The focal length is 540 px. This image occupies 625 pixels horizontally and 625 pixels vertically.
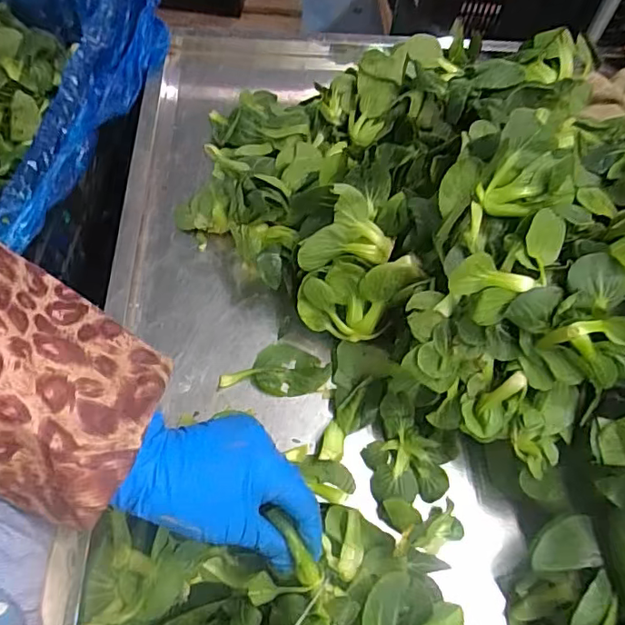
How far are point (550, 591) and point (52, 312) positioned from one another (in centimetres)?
37.4

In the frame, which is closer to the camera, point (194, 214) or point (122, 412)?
point (122, 412)

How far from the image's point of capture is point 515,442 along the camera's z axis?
0.382 meters

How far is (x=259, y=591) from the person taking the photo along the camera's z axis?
33.2cm

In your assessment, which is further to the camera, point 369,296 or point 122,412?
point 369,296

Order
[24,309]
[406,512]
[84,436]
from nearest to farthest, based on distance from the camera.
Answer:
[84,436] < [24,309] < [406,512]

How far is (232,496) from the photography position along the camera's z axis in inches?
11.95

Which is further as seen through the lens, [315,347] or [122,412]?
[315,347]

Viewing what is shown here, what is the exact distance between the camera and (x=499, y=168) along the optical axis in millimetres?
377

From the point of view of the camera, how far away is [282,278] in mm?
467

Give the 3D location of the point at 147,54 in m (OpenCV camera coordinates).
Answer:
(-0.182, -0.284, 0.595)

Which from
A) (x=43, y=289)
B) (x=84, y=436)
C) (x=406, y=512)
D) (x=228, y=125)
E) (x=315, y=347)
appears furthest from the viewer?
(x=228, y=125)

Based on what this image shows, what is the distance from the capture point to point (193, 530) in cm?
30.1

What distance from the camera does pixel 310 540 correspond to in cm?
32.4

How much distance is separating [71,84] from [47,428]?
41.6 centimetres

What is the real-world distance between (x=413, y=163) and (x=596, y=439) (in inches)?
10.06

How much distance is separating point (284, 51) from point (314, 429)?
18.61 inches

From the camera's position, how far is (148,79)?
2.008 ft

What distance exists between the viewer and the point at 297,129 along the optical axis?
54.1cm

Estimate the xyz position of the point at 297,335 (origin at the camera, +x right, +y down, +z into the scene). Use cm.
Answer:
(-1.3, 2.1, 47.8)

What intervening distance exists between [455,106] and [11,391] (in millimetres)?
437

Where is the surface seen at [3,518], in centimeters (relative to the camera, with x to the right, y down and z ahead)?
(-17.0, 11.3, 29.6)

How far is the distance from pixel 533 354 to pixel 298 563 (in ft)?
0.663
